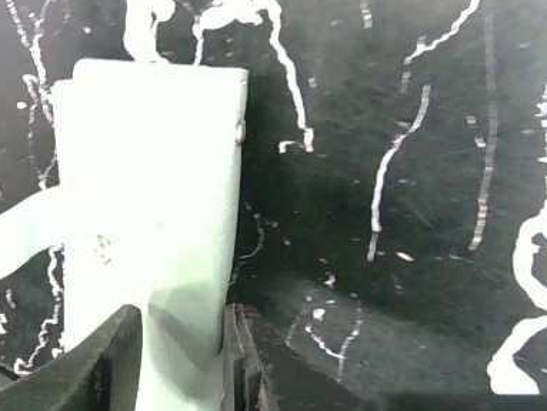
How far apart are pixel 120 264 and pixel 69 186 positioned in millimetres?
24

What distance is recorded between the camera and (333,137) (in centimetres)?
17.1

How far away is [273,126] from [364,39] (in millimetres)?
36

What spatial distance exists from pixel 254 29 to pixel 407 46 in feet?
0.144

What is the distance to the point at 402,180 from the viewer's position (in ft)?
0.550

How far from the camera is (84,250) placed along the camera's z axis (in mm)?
142

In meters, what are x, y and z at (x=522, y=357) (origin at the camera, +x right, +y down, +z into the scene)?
(0.073, 0.045, 0.171)

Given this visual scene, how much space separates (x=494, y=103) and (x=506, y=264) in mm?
45

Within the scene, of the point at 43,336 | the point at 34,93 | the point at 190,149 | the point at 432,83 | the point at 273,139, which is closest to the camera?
the point at 190,149

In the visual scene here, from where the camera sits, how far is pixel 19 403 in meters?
0.074

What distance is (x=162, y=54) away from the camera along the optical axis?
0.598 ft

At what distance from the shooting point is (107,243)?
14.0 cm

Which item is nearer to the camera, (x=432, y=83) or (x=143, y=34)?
(x=432, y=83)

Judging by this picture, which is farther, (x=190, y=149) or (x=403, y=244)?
(x=403, y=244)

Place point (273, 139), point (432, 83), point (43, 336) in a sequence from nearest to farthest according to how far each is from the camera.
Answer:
1. point (432, 83)
2. point (273, 139)
3. point (43, 336)

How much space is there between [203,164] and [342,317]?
8.3cm

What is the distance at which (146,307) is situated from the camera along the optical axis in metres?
0.145

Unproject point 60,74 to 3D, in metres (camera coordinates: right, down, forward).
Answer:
(-0.077, -0.047, 0.199)

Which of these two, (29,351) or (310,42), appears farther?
(29,351)

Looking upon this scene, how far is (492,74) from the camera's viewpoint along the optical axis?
15.2 centimetres

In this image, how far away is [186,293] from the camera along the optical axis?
0.470ft

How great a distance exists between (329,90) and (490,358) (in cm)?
9.4

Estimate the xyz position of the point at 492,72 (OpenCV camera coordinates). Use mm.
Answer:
(55, -33, 151)
